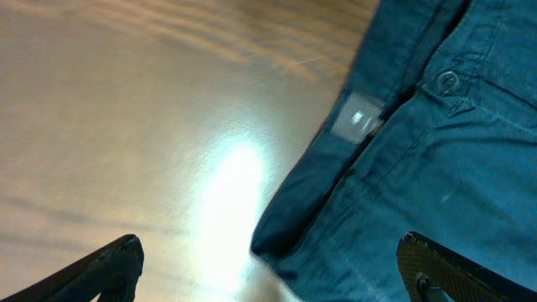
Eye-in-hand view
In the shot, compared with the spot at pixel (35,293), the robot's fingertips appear higher.
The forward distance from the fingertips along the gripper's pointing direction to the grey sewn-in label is 15 centimeters.
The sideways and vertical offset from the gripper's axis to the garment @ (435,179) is 15 centimeters right and 6 centimeters down.
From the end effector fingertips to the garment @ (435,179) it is 22 centimeters.
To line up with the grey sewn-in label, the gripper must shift right.
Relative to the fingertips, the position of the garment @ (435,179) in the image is higher.
